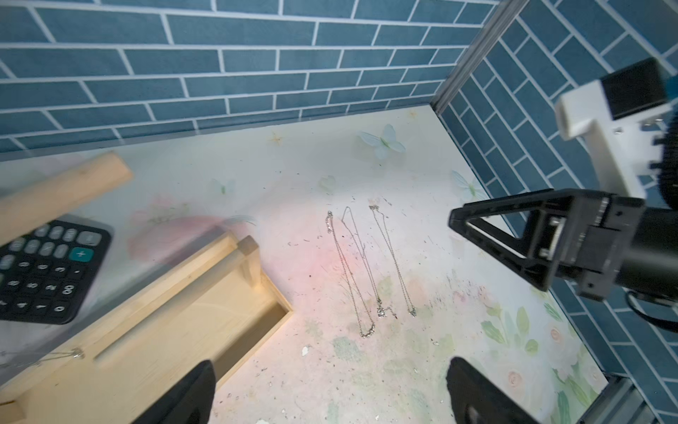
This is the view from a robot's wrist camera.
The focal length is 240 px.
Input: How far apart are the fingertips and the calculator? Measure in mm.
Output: 404 mm
